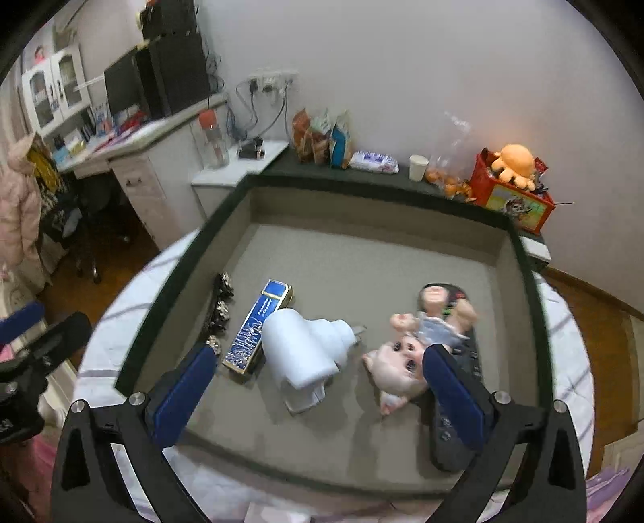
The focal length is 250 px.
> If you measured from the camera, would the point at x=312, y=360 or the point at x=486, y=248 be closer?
point at x=312, y=360
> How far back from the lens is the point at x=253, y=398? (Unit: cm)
16.0
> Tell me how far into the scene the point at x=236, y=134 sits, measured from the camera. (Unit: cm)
105.1
